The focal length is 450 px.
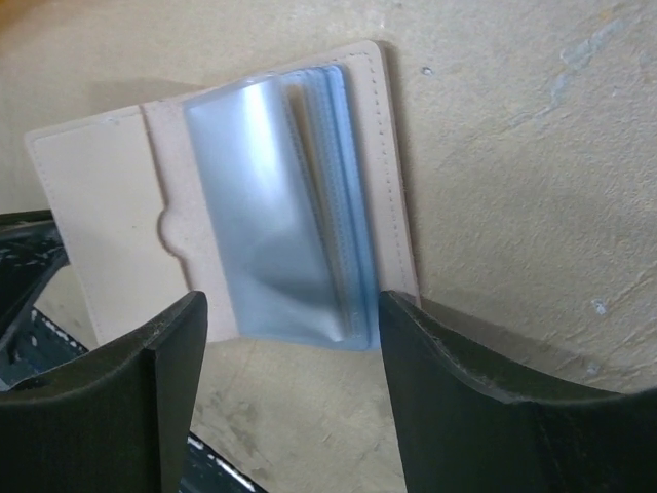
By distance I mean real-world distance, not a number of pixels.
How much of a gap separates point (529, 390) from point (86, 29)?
0.224 meters

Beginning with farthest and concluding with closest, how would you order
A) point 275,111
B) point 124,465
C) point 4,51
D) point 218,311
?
point 4,51, point 218,311, point 275,111, point 124,465

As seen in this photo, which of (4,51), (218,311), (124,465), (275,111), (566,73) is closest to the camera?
(124,465)

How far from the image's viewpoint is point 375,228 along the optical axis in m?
0.151

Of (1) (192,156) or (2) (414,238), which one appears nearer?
(2) (414,238)

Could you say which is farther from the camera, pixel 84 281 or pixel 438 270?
pixel 84 281

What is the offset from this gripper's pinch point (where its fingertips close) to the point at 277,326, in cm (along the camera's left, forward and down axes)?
(0.8, 2.6, 1.4)

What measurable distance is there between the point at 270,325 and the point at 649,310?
0.399ft

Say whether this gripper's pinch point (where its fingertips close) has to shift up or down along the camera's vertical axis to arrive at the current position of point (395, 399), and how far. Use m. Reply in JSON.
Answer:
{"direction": "down", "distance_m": 0.025}

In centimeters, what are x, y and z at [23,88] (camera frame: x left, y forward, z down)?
(17.2, 23.8, -8.9)

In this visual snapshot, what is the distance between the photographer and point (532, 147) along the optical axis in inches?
4.74

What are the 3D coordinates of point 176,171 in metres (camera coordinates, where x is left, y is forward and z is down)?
(0.061, 0.175, -0.030)

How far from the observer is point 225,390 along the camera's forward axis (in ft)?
0.757

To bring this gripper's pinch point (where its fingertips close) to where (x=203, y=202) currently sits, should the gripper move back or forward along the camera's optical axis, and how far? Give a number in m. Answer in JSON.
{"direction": "forward", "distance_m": 0.026}

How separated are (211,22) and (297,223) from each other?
0.265 feet

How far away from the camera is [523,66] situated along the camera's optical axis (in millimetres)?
116

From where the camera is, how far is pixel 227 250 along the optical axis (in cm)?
17.3

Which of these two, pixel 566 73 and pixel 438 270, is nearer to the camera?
pixel 566 73

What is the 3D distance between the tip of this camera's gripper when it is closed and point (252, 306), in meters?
0.035

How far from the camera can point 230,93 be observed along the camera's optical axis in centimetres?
14.5

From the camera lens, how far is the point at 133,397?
0.255 ft

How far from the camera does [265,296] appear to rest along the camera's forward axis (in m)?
0.172

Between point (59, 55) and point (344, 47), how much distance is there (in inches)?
6.35

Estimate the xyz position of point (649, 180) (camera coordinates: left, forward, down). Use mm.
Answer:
(-76, 110, -16)

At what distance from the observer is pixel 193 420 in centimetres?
25.8

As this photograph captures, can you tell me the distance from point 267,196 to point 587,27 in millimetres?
98

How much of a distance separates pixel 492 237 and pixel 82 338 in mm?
289
